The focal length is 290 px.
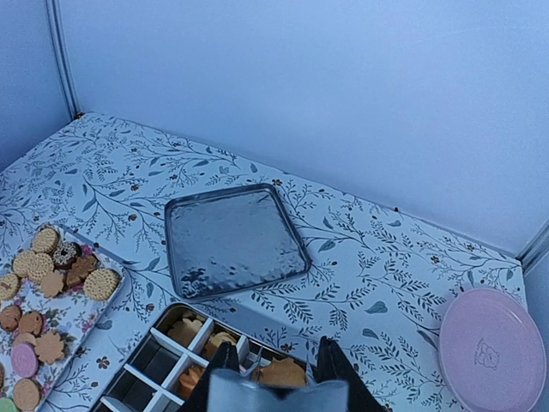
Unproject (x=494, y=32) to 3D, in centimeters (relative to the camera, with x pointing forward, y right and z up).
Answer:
(26.5, 29.1, 22.9)

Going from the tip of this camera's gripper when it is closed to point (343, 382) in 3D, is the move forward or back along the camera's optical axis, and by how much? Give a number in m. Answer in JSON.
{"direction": "back", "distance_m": 0.029}

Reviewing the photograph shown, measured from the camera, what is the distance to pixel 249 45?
426mm

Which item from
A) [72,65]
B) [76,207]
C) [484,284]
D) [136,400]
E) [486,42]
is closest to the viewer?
[136,400]

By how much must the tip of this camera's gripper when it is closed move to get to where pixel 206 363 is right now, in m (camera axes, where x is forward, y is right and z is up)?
(0.145, -0.065, -0.095)

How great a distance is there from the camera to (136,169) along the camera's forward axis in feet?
1.693

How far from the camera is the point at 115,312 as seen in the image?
314mm

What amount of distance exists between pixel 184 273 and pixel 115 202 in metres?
0.198

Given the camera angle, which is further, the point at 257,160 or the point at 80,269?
the point at 257,160

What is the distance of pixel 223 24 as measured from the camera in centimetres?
41.7

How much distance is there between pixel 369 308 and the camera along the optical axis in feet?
1.148

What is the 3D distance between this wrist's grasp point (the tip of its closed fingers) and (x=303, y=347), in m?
0.245

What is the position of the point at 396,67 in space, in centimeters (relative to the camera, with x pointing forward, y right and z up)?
(36.1, 17.3, 19.5)

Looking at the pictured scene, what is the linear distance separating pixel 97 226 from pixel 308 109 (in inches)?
15.45

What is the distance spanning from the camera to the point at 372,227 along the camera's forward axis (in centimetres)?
45.3

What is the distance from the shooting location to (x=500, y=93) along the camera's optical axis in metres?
0.310

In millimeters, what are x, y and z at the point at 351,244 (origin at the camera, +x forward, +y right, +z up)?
(427, 114, -60)

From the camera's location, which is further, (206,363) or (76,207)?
(76,207)

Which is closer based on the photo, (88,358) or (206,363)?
(206,363)

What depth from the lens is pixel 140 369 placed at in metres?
0.256

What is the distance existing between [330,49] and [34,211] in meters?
0.580

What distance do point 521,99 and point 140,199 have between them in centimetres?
62.2

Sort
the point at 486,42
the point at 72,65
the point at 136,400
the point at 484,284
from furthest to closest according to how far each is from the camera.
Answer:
the point at 72,65 > the point at 484,284 > the point at 486,42 > the point at 136,400

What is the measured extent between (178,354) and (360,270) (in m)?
0.262

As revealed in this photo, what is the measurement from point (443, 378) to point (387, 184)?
0.329 m

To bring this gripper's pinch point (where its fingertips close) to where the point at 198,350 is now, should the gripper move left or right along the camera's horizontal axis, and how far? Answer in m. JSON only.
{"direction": "left", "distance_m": 0.078}

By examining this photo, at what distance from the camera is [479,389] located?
255 millimetres
